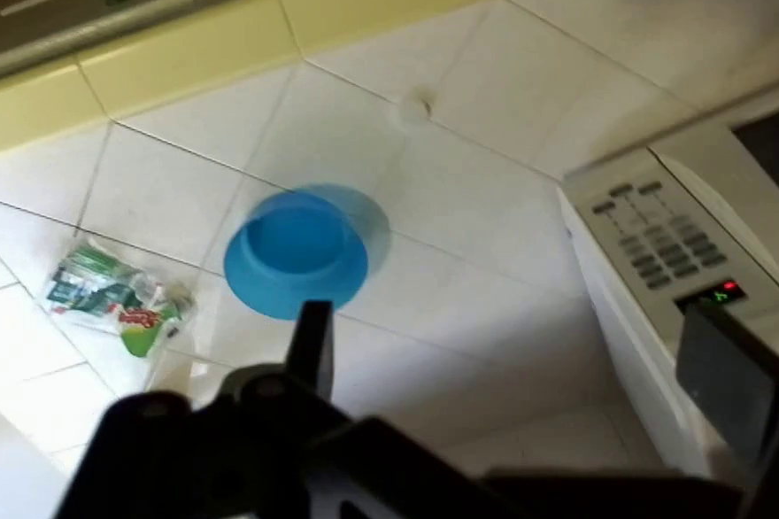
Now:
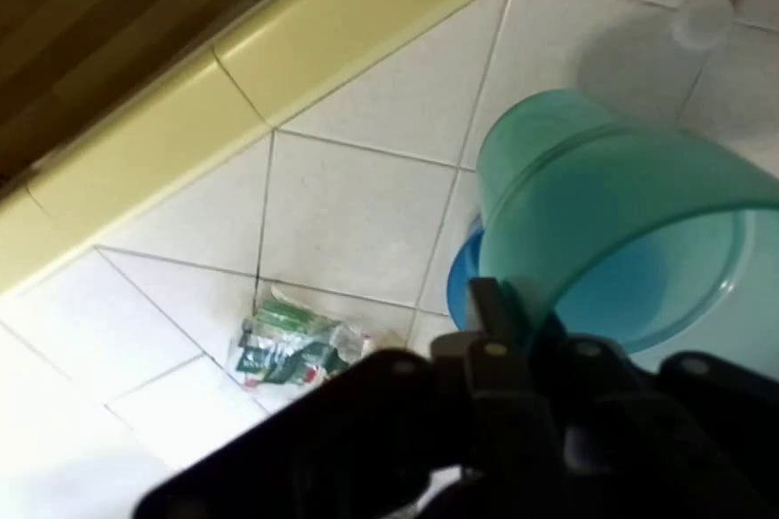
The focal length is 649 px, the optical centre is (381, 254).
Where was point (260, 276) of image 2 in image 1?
[80, 227]
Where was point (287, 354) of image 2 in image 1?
[92, 290]
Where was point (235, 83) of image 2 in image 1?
[89, 84]
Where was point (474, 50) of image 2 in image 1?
[267, 100]
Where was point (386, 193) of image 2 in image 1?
[191, 182]
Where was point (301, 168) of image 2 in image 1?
[129, 153]
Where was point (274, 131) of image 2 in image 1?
[112, 123]
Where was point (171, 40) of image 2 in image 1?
out of view
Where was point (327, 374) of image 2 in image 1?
[124, 309]
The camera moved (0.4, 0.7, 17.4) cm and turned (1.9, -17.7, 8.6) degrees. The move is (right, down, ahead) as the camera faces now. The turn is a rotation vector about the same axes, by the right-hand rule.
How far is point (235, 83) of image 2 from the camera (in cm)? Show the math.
Match in image 1: (89, 84)
Lens distortion: small
Corrected for the turn = (89, 84) rotated by (-1.9, 17.7, -8.6) degrees = (289, 147)
Disparity in y = 147 − 83 = 64 px
Pixels from centre = 147 − 254 = -107 px
Depth = (focal length × move down − pixels from centre × move ahead) ÷ disparity = (649 × 0.7 − (-107) × 17.4) ÷ 64 = (454.3 − (-1861.8)) ÷ 64 = 2316.1 ÷ 64 = 36.2 cm
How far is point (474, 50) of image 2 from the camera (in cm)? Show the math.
Match in image 1: (267, 100)
Lens distortion: small
Corrected for the turn = (267, 100) rotated by (-1.9, 17.7, -8.6) degrees = (449, 128)
Disparity in y = 128 − 50 = 78 px
Pixels from centre = 128 − 254 = -126 px
Depth = (focal length × move down − pixels from centre × move ahead) ÷ disparity = (649 × 0.7 − (-126) × 17.4) ÷ 78 = (454.3 − (-2192.4)) ÷ 78 = 2646.7 ÷ 78 = 33.9 cm
